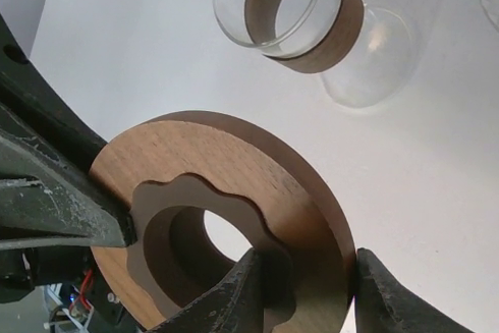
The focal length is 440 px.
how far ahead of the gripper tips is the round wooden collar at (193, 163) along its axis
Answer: 1.2cm
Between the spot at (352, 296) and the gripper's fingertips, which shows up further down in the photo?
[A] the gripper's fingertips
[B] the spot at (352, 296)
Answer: B
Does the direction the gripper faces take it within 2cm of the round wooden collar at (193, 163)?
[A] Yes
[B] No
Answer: B
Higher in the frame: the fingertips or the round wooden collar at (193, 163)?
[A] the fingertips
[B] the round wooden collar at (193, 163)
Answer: B
